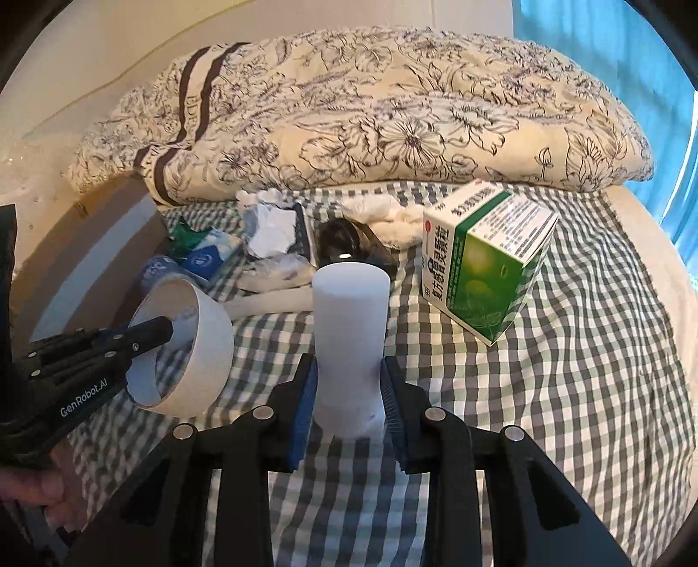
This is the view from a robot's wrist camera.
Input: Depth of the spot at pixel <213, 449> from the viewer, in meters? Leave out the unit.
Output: 0.06
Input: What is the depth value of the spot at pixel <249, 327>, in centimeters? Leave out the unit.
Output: 23
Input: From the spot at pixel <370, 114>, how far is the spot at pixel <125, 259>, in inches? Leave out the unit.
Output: 15
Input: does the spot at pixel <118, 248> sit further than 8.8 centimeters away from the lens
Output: Yes
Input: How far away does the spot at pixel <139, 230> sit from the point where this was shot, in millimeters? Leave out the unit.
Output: 251
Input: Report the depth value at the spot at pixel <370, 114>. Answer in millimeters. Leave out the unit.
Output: 321
